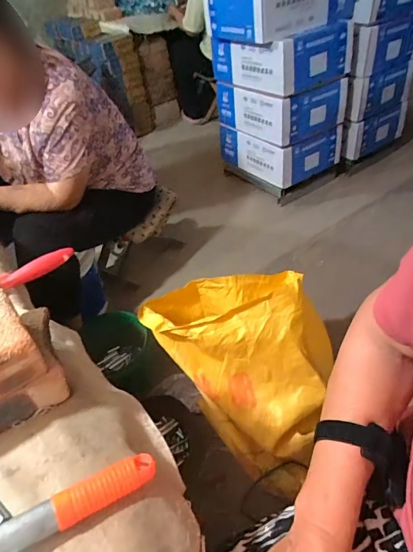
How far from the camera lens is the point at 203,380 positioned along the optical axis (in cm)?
74.4

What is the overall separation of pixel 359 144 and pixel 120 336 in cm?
135.6

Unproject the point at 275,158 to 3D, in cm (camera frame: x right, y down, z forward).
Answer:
(28.9, -48.9, 158.5)

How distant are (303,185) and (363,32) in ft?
1.91

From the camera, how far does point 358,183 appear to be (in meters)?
1.73

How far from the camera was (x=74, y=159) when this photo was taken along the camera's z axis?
925 mm

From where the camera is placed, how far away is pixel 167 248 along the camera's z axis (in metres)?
1.50

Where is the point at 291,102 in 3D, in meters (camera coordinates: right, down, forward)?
(0.313, -0.635, 1.396)

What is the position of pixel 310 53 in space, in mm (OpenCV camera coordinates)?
(361, -766, 1314)

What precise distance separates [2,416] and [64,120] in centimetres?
68.8

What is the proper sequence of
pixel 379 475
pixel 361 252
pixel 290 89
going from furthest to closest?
pixel 361 252 > pixel 290 89 > pixel 379 475

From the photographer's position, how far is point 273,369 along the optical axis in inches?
29.34

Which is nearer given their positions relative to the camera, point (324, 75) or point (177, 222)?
point (324, 75)

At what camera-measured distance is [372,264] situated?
5.128 ft

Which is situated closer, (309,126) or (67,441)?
(67,441)

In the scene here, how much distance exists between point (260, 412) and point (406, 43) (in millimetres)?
1578

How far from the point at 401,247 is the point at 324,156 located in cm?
50.2

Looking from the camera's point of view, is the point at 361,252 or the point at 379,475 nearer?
the point at 379,475

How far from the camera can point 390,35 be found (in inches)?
56.68

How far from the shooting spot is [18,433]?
15.32 inches

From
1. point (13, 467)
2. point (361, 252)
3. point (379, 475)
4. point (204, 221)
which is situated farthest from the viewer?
point (204, 221)

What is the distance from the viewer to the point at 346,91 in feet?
4.90

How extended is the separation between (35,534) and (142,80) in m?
2.67
